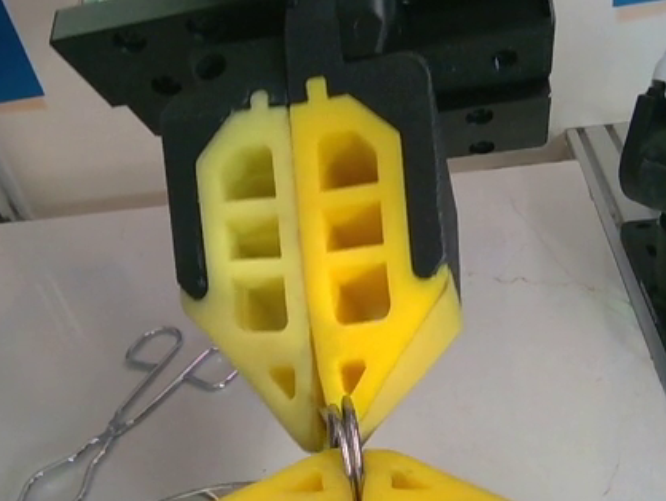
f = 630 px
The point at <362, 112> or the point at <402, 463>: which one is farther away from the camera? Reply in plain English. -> The farther one is the point at <362, 112>.
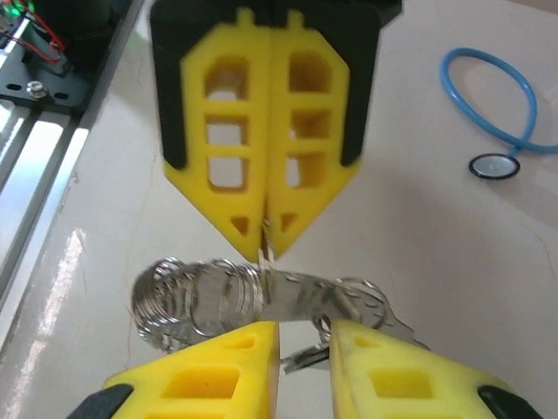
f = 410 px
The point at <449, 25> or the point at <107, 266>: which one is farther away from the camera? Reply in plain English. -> The farther one is the point at <449, 25>.
